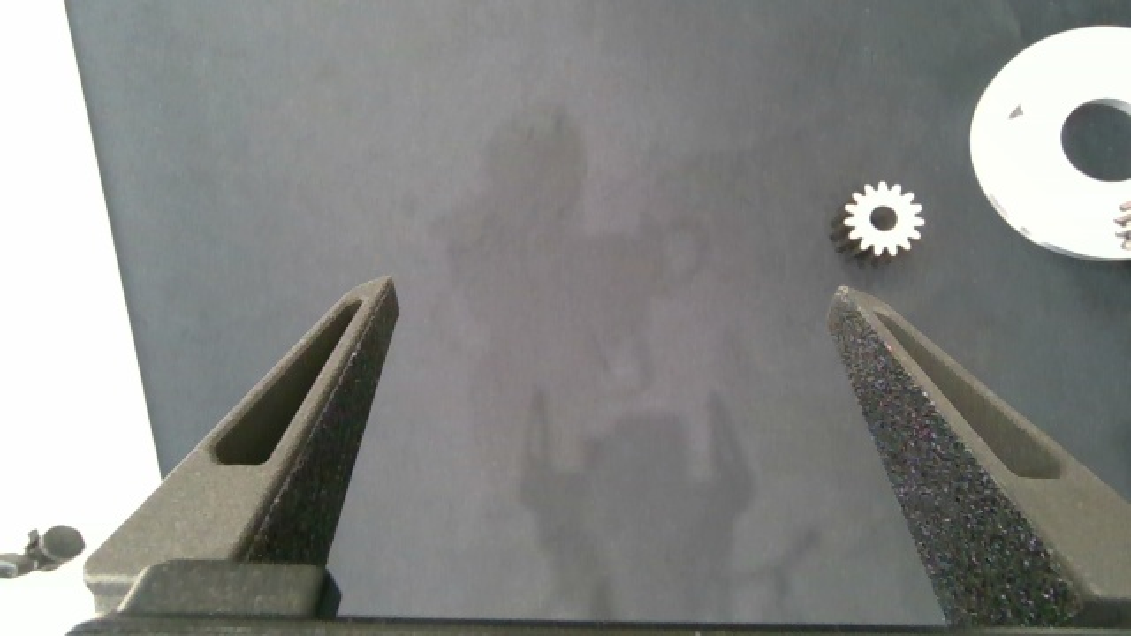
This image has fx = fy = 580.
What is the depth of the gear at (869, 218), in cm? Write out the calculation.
Actual size ≈ 4.3 cm
Edge pixels: (841, 215), (921, 225)
Size in the image = sqrt((921 - 841)^2 + (225 - 215)^2) = 81 px
Depth = focal length * actual size / size in the image = 580 * 4.3 / 81 = 30.8 cm
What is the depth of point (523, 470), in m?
0.347
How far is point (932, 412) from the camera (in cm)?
8.9
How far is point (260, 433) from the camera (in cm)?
8.5
